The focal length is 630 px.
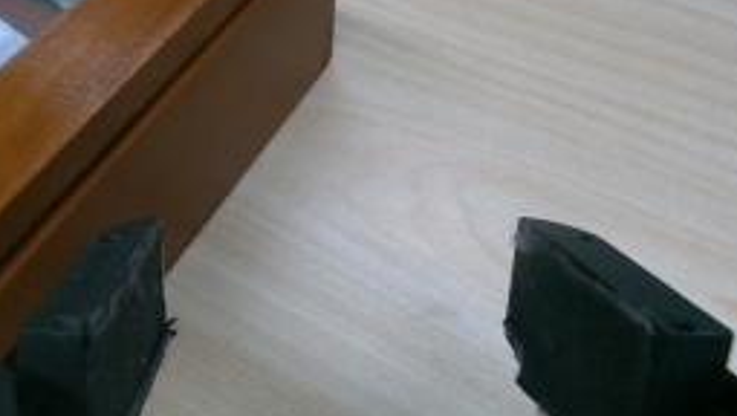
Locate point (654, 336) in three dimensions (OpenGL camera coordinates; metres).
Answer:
(0.030, -0.014, -0.072)

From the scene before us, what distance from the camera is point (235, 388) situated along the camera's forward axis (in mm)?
146

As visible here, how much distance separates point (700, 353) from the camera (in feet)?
0.23

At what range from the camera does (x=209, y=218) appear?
169 mm

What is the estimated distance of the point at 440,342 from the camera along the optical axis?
0.16 meters

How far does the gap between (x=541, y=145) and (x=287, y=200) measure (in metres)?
0.07

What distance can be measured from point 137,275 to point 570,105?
154 mm

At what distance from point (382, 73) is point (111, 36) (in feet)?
0.33

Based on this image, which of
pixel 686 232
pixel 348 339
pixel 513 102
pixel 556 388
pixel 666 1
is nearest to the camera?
pixel 556 388

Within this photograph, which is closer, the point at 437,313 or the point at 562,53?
the point at 437,313

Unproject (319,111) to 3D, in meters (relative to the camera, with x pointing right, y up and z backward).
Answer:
(-0.015, 0.029, -0.191)

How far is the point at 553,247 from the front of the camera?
9.1cm

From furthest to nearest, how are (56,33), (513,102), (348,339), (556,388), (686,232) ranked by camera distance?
(513,102) → (686,232) → (348,339) → (56,33) → (556,388)

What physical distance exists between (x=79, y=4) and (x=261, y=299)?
0.265 feet

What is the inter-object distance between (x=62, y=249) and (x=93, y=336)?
5.5 centimetres

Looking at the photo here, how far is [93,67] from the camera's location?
0.367ft

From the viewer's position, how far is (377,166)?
0.18 m

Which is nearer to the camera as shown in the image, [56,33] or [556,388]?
[556,388]

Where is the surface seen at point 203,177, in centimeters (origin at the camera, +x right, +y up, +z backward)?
(-4.2, 0.8, -15.4)

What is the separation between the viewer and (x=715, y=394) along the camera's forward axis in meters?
0.07

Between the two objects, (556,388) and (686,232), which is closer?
(556,388)

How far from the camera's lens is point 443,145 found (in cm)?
18.8

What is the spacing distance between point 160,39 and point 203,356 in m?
0.08
